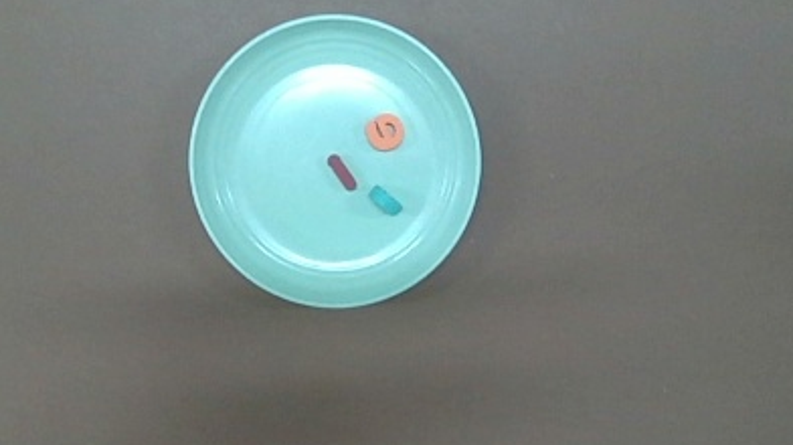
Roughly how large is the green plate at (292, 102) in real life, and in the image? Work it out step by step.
True span ≈ 19.5 cm
Edges: (334, 17), (334, 306)
Span in the image = 306 - 17 = 289 px
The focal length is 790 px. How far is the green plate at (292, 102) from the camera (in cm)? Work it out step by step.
Distance = focal length × true span / span in the image = 790 × 19.5 / 289 = 53.3 cm
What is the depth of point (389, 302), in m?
0.58
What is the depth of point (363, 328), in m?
0.58
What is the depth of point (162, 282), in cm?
57.8
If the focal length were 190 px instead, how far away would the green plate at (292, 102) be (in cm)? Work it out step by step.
Distance = focal length × true span / span in the image = 190 × 19.5 / 289 = 12.8 cm
